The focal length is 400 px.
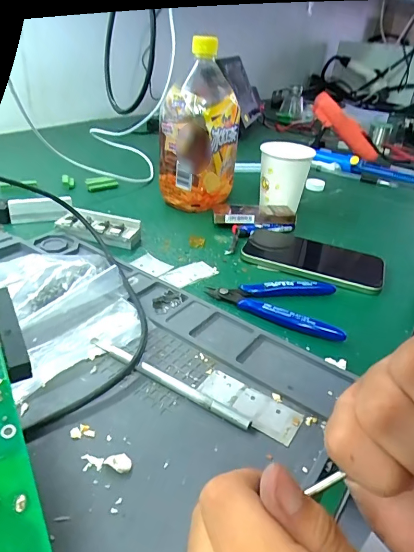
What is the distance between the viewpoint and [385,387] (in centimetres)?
13.8

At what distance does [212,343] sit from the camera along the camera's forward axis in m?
0.31

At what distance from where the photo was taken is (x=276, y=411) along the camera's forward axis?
0.26 metres

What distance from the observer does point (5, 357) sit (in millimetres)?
199

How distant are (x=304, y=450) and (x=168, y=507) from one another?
3.37 inches

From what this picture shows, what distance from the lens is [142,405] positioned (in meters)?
0.26

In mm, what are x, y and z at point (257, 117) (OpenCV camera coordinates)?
(138, -430, 1101)

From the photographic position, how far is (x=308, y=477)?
0.23 meters

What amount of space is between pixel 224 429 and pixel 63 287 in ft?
0.64

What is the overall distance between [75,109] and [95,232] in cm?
52.5

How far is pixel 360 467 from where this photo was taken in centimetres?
13.4

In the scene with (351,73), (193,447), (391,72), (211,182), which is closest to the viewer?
(193,447)

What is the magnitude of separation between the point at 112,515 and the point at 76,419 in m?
0.06

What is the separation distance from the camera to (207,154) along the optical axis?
510mm

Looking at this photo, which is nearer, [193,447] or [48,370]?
[193,447]

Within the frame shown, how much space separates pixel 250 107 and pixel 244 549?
1.13m

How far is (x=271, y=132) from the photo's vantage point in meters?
1.15

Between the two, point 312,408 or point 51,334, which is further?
point 51,334

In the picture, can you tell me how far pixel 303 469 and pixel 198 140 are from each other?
385mm

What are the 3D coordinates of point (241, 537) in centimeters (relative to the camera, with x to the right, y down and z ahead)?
(1.1, 8.2, 12.7)

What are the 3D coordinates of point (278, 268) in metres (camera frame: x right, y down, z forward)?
(0.075, -0.007, 0.424)

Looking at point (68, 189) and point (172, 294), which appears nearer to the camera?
point (172, 294)

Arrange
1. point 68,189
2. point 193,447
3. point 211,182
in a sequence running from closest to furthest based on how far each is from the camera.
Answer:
point 193,447, point 211,182, point 68,189
